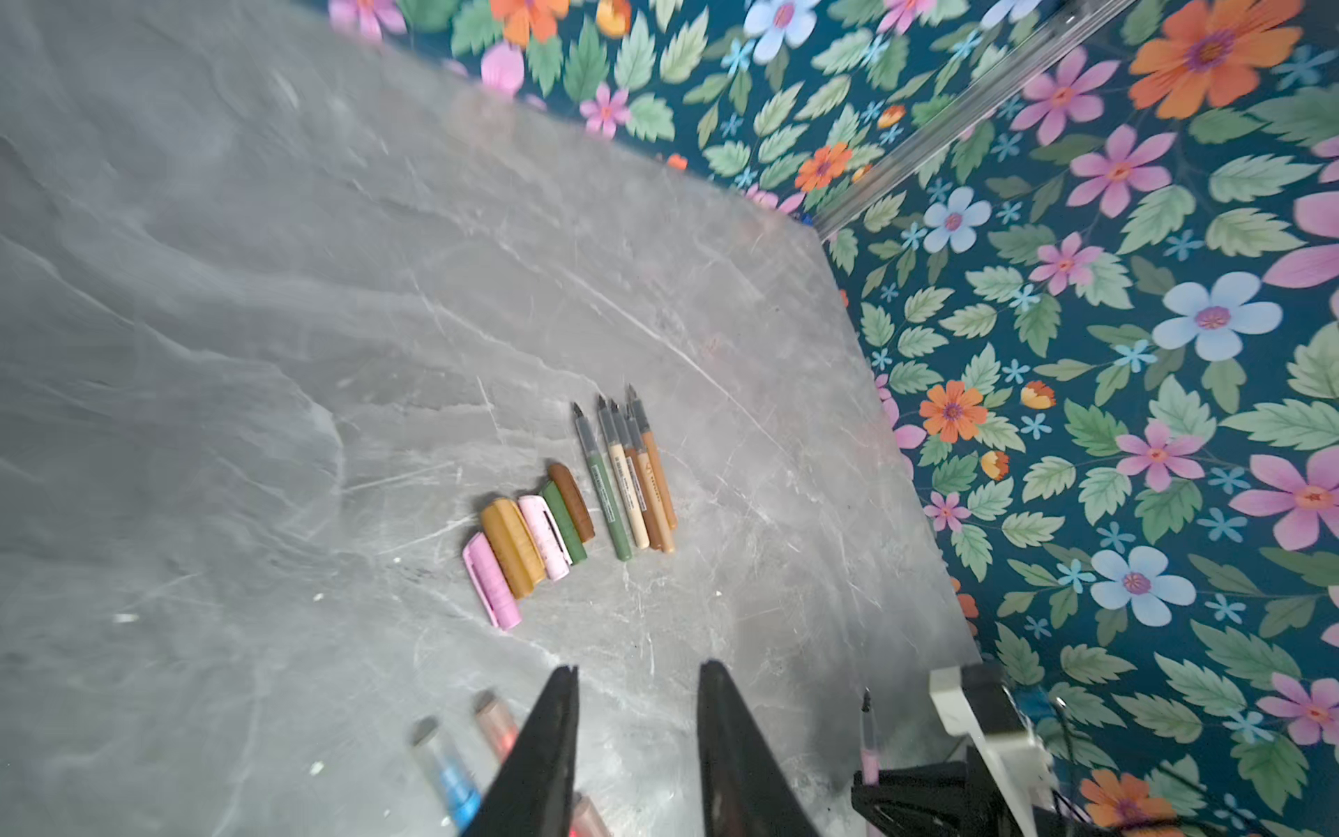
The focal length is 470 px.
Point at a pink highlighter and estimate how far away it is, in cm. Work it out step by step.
Position in the image: (481, 562)
Endpoints: (470, 539), (510, 629)
Size in the image = sqrt((510 - 470)^2 + (629 - 539)^2) = 98 px
True size: about 5.8 cm
Depth = focal length * true size / size in the image = 470 * 5.8 / 98 = 27.8 cm
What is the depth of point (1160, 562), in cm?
55.7
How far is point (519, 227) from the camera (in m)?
0.419
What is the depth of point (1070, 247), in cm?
60.6
